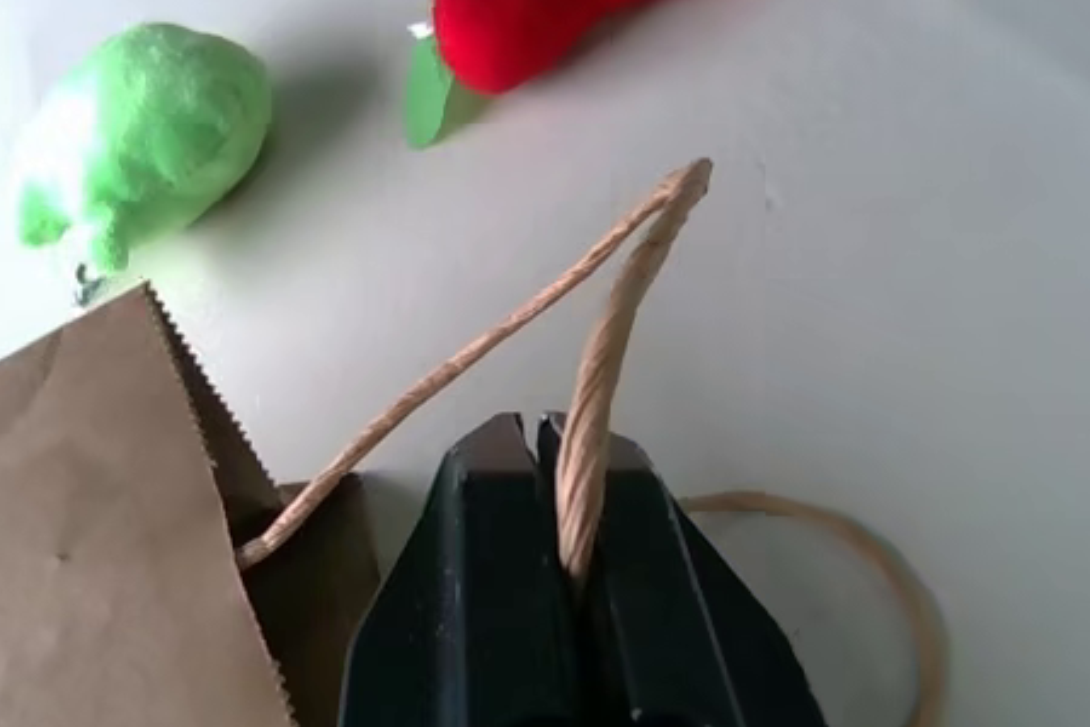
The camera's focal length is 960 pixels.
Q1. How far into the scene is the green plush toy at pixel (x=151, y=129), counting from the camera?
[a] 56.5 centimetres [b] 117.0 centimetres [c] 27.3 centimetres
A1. [c] 27.3 centimetres

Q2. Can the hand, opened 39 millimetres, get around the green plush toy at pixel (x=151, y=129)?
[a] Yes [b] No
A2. [b] No

